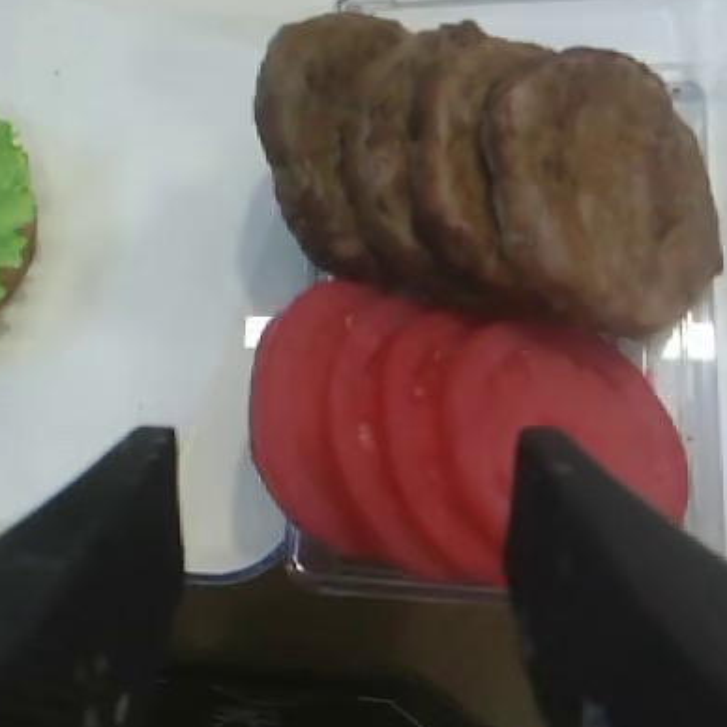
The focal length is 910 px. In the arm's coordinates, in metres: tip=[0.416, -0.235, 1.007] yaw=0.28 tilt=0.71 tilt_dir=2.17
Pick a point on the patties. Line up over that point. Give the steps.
Patties: at (501, 173)
Spot straight below the gripper: (471, 539)
Offset right in the picture ~ 0.014 m
Offset up in the picture ~ 0.099 m
Picture right, in the arm's axes = (cos(yaw), sin(yaw)) = (cos(0.28), sin(0.28)) = (0.961, 0.276)
Picture up, in the arm's axes = (-sin(yaw), cos(yaw)) = (-0.276, 0.961)
Move = offset right * picture right + offset up * picture up = 0.014 * (0.961, 0.276) + 0.099 * (-0.276, 0.961) = (-0.014, 0.099) m
Target = tip + move = (0.416, -0.235) + (-0.014, 0.099) = (0.402, -0.136) m
Distance to move = sqrt((-0.014)**2 + 0.099**2) = 0.100 m
Lined up to begin with (within 0.02 m)? 0.100 >= 0.02, so no
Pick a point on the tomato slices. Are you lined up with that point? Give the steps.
Tomato slices: at (465, 450)
Spot straight below the gripper: (471, 539)
Offset right in the picture ~ -0.001 m
Offset up in the picture ~ 0.023 m
Picture right, in the arm's axes = (cos(yaw), sin(yaw)) = (cos(0.28), sin(0.28)) = (0.961, 0.276)
Picture up, in the arm's axes = (-sin(yaw), cos(yaw)) = (-0.276, 0.961)
Move = offset right * picture right + offset up * picture up = -0.001 * (0.961, 0.276) + 0.023 * (-0.276, 0.961) = (-0.007, 0.022) m
Target = tip + move = (0.416, -0.235) + (-0.007, 0.022) = (0.409, -0.213) m
Distance to move = sqrt((-0.007)**2 + 0.022**2) = 0.023 m
Lined up (within 0.02 m)? 0.023 >= 0.02, so no
